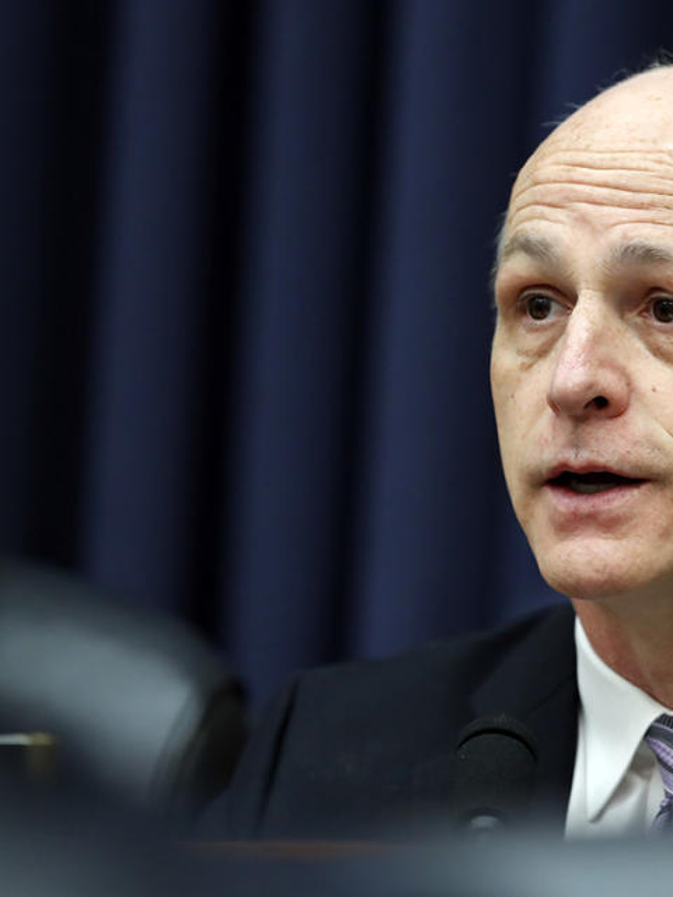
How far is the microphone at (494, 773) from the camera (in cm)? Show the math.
Edges: (494, 717), (494, 829)
Actual span across the view ≈ 4.3 cm
Span in the image = 829 - 717 = 112 px
Focal length ≈ 6500 px
Depth = focal length · actual span / span in the image = 6500 · 4.3 / 112 = 249.6 cm
